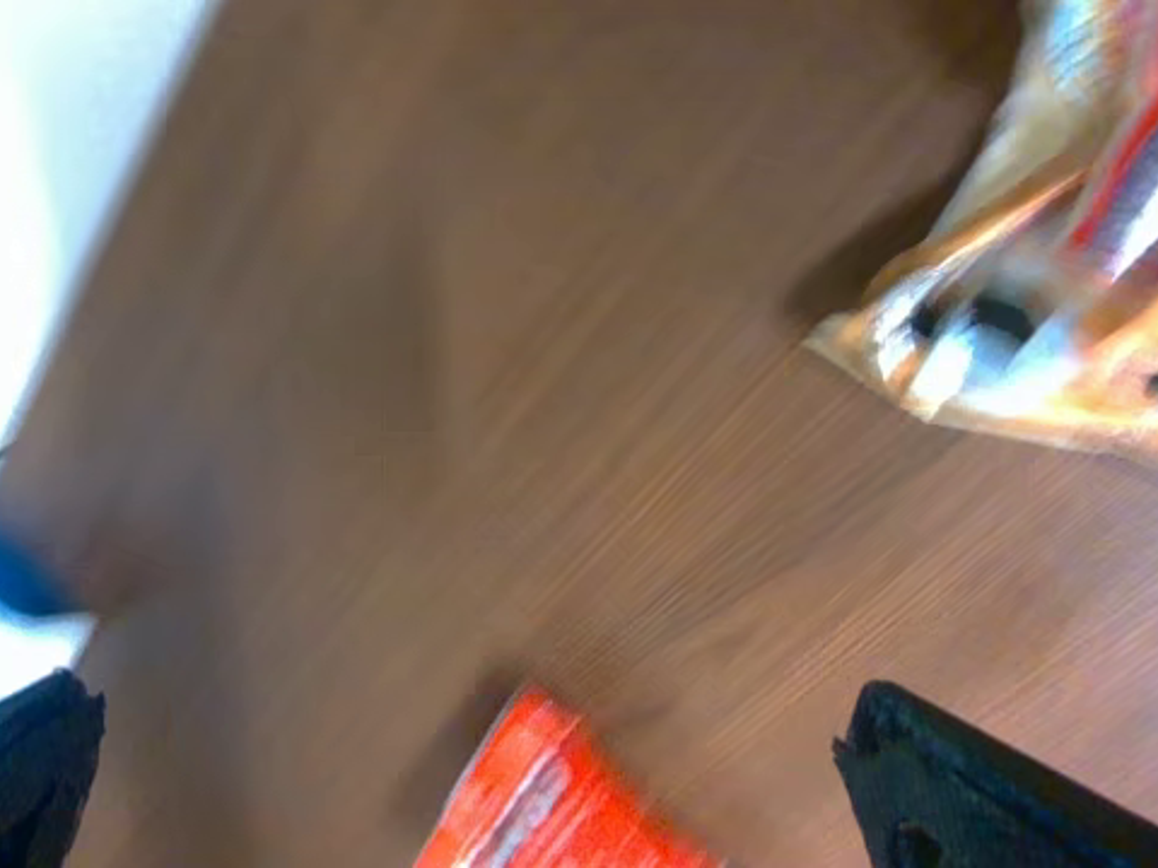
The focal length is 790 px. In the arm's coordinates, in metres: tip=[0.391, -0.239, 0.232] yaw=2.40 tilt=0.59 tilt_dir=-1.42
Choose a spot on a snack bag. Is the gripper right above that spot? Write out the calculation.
Snack bag: pixel (541, 808)
Going straight down, the gripper lands at: (755, 485)
Error right in the image ≈ -0.075 m
Error up in the image ≈ -0.137 m
Image right, in the arm's axes = (cos(yaw), sin(yaw)) = (cos(2.40), sin(2.40)) = (-0.737, 0.675)
Image up, in the arm's axes = (-sin(yaw), cos(yaw)) = (-0.675, -0.737)
Move = error right × image right + error up × image up = -0.075 × (-0.737, 0.675) + (-0.137) × (-0.675, -0.737) = (0.148, 0.050) m
Goal = tip + move = (0.391, -0.239) + (0.148, 0.050) = (0.539, -0.189) m
Length of the move = √(0.148² + 0.050²) = 0.156 m
Lined up (within 0.02 m)? 0.156 ≥ 0.02, so no
